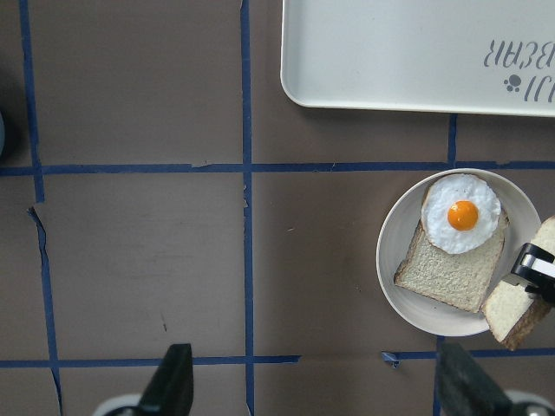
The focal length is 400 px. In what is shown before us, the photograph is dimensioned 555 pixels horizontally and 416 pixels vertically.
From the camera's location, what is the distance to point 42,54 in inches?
17.41

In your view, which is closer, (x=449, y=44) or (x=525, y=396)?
(x=449, y=44)

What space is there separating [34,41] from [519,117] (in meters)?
0.556

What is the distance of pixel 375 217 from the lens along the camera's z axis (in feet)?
1.570

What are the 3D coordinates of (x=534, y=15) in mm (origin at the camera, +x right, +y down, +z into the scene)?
(288, -220, 452)

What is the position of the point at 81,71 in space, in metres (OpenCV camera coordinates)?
(-0.220, -0.154, 0.446)

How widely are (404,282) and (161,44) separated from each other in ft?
1.267

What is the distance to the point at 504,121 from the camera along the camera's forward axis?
46.9 cm

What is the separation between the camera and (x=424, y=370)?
50.8cm

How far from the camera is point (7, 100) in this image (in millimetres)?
448

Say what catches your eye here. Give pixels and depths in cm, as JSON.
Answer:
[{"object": "orange yolk", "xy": [461, 215], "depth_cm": 44.4}]

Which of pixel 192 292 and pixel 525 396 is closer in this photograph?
pixel 192 292

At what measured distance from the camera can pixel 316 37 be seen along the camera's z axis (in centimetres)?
44.8

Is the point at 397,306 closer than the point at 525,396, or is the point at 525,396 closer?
the point at 397,306

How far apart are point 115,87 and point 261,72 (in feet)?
0.537

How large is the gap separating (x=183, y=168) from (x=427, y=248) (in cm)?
29.7

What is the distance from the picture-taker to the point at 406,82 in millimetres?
457

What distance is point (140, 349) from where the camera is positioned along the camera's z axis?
49.3cm
